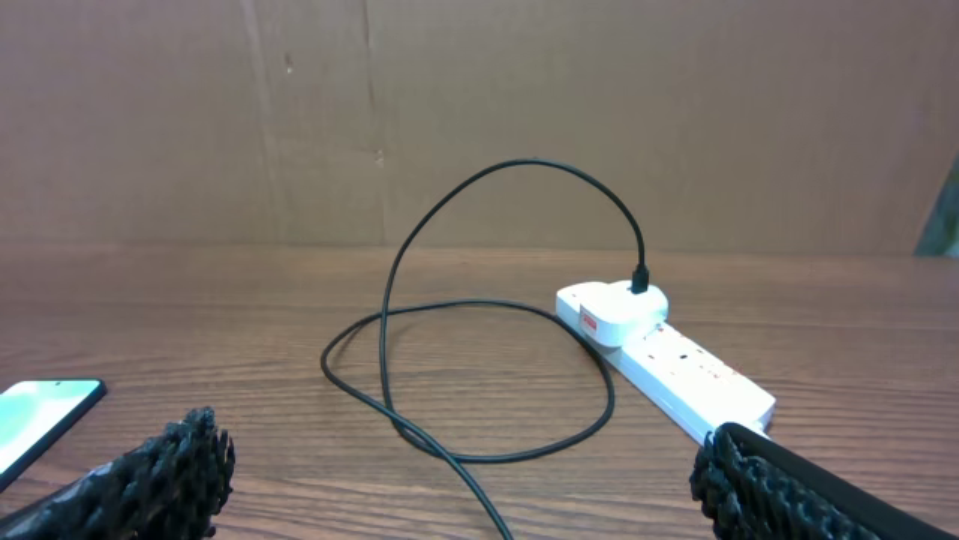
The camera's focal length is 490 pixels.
how much left or right till im lined up with the phone
a: 329 mm left
b: 329 mm right
Answer: a
Along the gripper's forward direction, how far do the fingertips have left to the phone?
a: 217 mm
b: 327 mm
Answer: a
